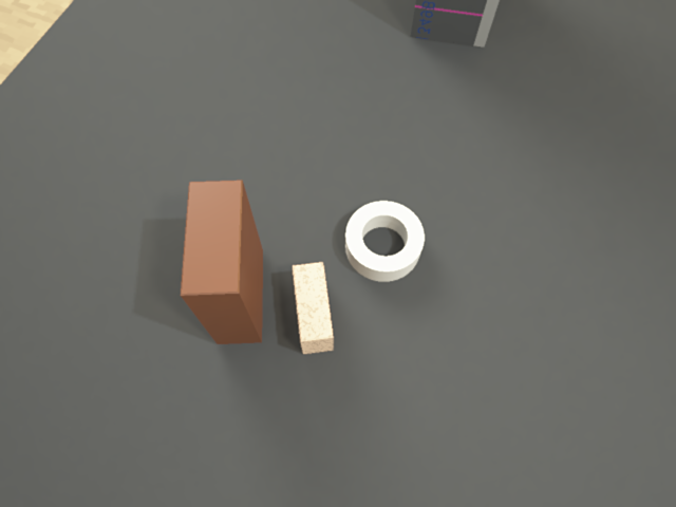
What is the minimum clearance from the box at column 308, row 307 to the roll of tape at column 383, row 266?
2 cm
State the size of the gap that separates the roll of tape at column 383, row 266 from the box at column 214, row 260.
6 cm
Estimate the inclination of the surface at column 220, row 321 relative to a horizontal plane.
90°
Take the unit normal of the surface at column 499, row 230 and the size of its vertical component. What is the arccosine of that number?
0°
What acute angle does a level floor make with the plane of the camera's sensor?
24°
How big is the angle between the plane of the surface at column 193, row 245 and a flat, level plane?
0°
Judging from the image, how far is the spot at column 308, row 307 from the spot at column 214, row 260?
8 cm
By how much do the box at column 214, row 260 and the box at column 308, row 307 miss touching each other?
2 cm
